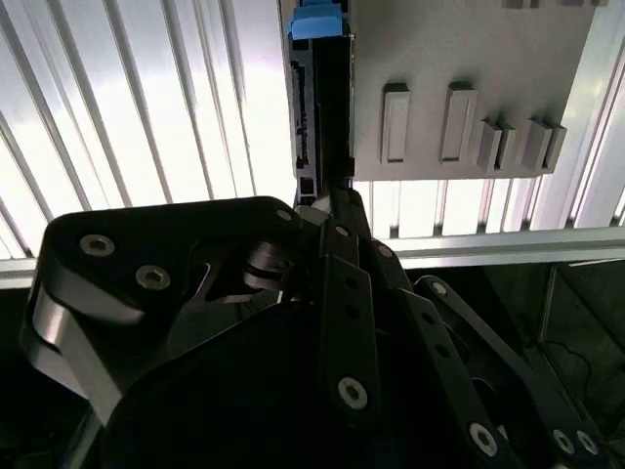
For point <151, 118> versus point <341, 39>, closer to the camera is point <341, 39>.
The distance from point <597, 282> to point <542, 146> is 129.5 centimetres.
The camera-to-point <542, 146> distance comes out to 27.7 centimetres.
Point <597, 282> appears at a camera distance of 127.9 centimetres.
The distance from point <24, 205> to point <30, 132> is 7.6 centimetres.
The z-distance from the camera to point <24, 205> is 35.1 centimetres.
